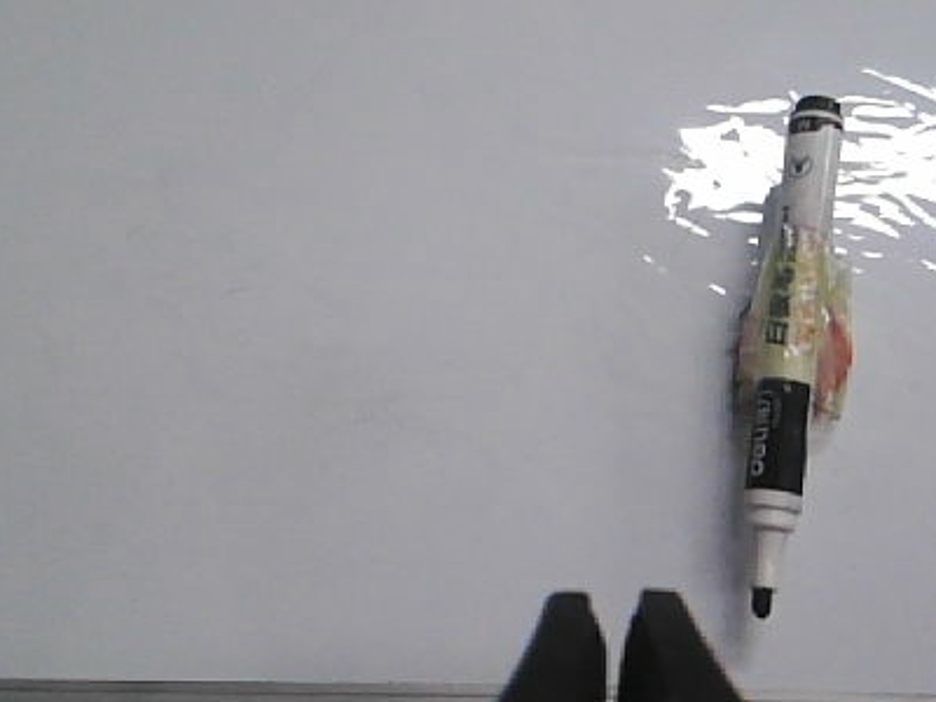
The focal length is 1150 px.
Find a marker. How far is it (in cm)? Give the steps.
Pixel: (787, 333)
Endpoints: (762, 616), (805, 96)
Size in the image = sqrt((805 - 762)^2 + (616 - 96)^2) = 522 px
Physical size ≈ 13.7 cm
Depth = focal length * physical size / size in the image = 1150 * 13.7 / 522 = 30.2 cm
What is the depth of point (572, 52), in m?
0.327
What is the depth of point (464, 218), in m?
0.309
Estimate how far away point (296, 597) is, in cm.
27.4
